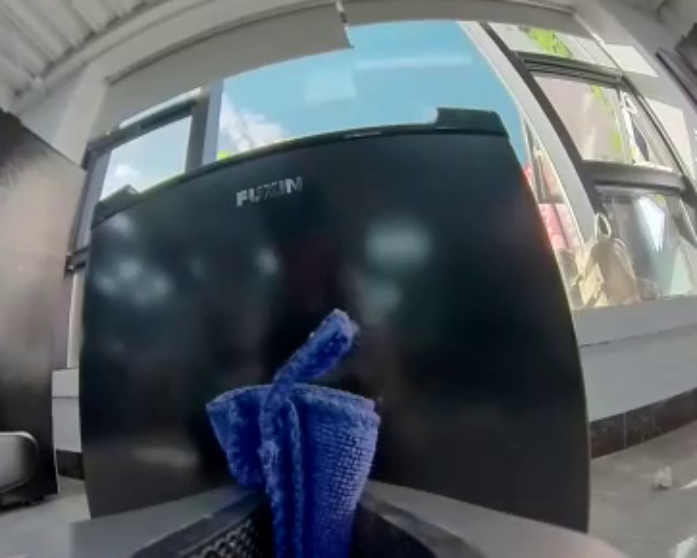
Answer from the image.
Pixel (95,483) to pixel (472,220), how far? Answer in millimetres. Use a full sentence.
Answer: As the crow flies, pixel (95,483) to pixel (472,220) is 375 millimetres.
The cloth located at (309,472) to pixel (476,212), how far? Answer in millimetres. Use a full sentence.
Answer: As the crow flies, the cloth located at (309,472) to pixel (476,212) is 198 millimetres.
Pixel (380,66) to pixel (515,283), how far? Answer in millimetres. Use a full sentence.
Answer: As the crow flies, pixel (380,66) to pixel (515,283) is 2024 millimetres.
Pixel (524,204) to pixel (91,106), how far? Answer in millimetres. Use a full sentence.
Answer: As the crow flies, pixel (524,204) to pixel (91,106) is 2624 millimetres.
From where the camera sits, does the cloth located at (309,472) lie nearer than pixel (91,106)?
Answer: Yes
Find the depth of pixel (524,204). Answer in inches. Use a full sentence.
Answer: In this image, the depth of pixel (524,204) is roughly 8.2 inches.
